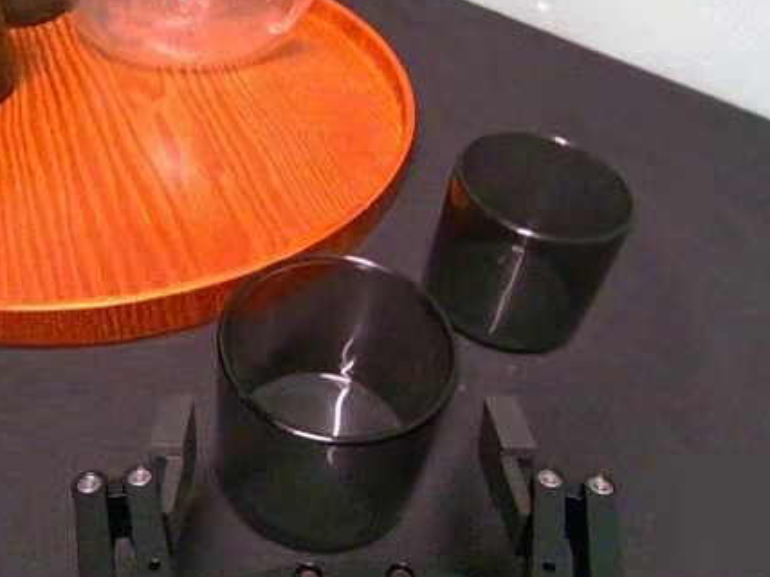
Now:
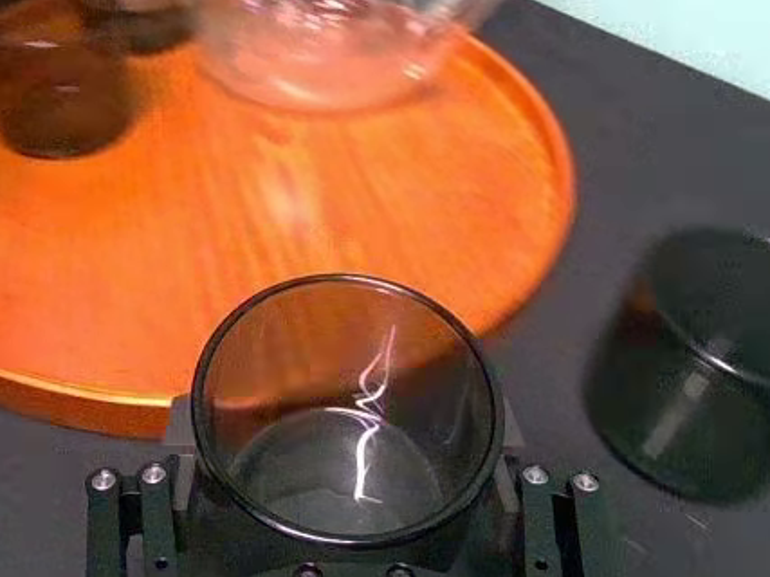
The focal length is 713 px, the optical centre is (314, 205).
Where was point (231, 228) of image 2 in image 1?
[114, 171]
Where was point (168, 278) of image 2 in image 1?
[58, 215]
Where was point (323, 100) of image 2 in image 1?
[194, 57]
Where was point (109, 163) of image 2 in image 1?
out of view
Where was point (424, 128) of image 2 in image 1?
[288, 80]
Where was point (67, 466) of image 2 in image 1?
out of view
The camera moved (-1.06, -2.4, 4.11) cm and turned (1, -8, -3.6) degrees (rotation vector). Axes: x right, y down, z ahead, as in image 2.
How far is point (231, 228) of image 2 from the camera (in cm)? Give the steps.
Match in image 1: (114, 171)
Lens distortion: small
Without the rotation = (114, 171) rotated by (-1, 8, 3.6) degrees = (220, 175)
Shift in y = 175 − 228 = -53 px
Pixels from centre = 175 − 205 = -30 px
Depth = (focal length × move down − pixels from centre × move ahead) / shift = (713 × (-2.4) − (-30) × 4.11) / (-53) = (-1711.2 − (-123.3)) / (-53) = -1587.9 / (-53) = 30.0 cm
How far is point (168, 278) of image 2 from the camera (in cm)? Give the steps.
Match in image 1: (58, 215)
Lens distortion: small
Without the rotation = (58, 215) rotated by (-1, 8, 3.6) degrees = (165, 214)
Shift in y = 214 − 278 = -64 px
Pixels from centre = 214 − 205 = 9 px
Depth = (focal length × move down − pixels from centre × move ahead) / shift = (713 × (-2.4) − 9 × 4.11) / (-64) = (-1711.2 − 36.99) / (-64) = -1748.19 / (-64) = 27.3 cm
